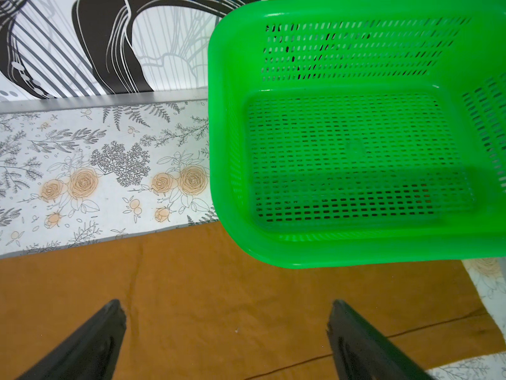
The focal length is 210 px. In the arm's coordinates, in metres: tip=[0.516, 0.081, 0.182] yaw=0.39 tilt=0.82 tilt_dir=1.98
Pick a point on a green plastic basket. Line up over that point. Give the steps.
Green plastic basket: pixel (371, 102)
Spot straight below the gripper: (228, 290)
Error right in the image ≈ 0.208 m
Error up in the image ≈ 0.237 m
Image right, in the arm's axes = (cos(yaw), sin(yaw)) = (cos(0.39), sin(0.39)) = (0.925, 0.380)
Image up, in the arm's axes = (-sin(yaw), cos(yaw)) = (-0.380, 0.925)
Move = error right × image right + error up × image up = 0.208 × (0.925, 0.380) + 0.237 × (-0.380, 0.925) = (0.102, 0.298) m
Target = tip + move = (0.516, 0.081) + (0.102, 0.298) = (0.618, 0.379) m
Distance to move = √(0.102² + 0.298²) = 0.315 m
Already lined up (within 0.02 m)? 0.315 ≥ 0.02, so no
